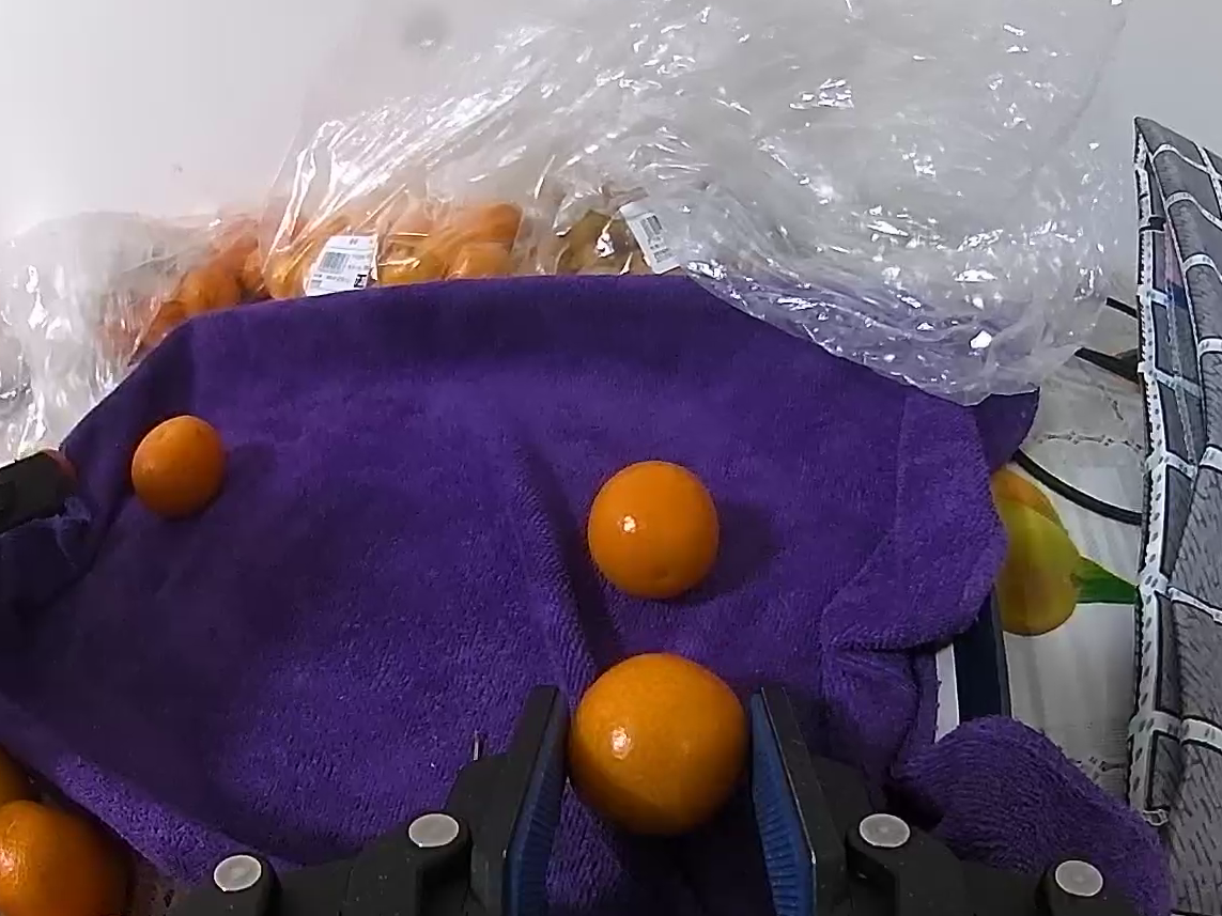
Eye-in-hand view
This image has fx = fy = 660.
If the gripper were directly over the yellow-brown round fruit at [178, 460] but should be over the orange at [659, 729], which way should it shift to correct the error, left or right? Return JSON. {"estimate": "right"}
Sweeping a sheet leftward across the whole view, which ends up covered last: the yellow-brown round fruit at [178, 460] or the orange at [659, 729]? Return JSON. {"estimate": "the yellow-brown round fruit"}
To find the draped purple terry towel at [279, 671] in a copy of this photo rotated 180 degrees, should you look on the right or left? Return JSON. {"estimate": "right"}
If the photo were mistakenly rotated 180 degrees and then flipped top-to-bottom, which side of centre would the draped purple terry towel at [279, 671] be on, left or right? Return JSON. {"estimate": "right"}
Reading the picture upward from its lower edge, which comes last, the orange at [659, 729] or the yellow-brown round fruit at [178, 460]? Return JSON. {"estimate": "the yellow-brown round fruit"}
